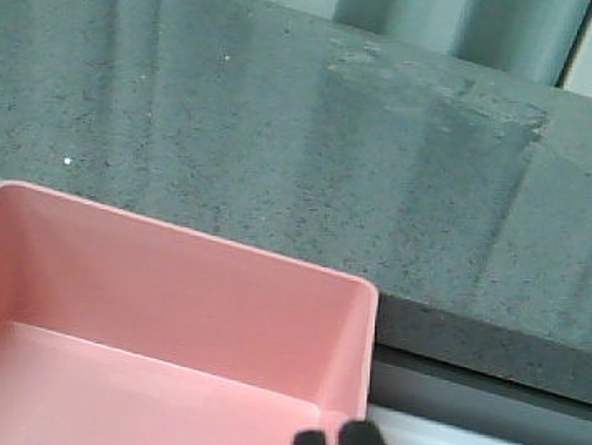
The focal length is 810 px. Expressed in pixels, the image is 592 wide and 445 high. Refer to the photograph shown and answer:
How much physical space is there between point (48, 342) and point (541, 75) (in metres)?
0.80

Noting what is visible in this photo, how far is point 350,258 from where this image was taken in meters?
0.55

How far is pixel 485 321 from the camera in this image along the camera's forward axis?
1.701 ft

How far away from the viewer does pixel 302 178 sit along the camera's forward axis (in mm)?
640

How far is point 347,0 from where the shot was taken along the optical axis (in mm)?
1091

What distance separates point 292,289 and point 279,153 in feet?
0.62

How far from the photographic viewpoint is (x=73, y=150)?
1.907 ft

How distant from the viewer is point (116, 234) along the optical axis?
0.51 meters

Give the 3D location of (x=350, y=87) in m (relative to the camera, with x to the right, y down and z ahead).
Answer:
(0.058, -0.143, 0.873)

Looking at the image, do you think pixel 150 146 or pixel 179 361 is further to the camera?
pixel 150 146

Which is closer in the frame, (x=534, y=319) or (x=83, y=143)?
(x=534, y=319)

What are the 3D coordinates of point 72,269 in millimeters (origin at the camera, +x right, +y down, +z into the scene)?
(-141, 30, 523)

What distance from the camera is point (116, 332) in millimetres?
540

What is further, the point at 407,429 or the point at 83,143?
the point at 83,143

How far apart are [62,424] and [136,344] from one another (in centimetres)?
8.2

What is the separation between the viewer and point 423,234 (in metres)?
0.60

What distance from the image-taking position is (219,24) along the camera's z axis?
94.5 cm

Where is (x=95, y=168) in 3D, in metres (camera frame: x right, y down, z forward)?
(-0.136, -0.036, 0.565)

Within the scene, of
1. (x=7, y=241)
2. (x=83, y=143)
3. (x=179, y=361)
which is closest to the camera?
(x=7, y=241)

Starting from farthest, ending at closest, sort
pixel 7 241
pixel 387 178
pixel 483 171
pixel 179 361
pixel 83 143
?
pixel 483 171, pixel 387 178, pixel 83 143, pixel 179 361, pixel 7 241

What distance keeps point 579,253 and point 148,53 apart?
0.43m

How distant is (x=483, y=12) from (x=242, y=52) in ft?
1.24

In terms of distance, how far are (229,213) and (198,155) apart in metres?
0.09
